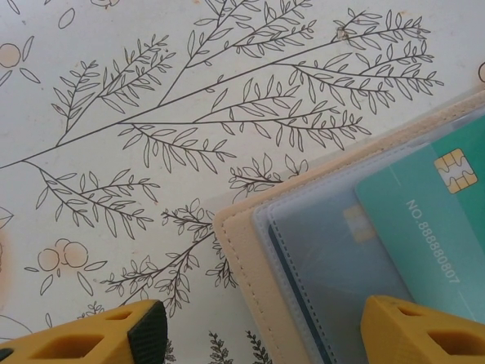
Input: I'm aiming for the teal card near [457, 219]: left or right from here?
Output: right
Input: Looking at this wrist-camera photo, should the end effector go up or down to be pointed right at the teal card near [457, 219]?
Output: up
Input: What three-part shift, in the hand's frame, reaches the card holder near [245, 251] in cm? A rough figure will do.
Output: left by 1 cm, then up by 1 cm, then forward by 2 cm
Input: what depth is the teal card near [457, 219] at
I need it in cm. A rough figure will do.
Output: 9 cm
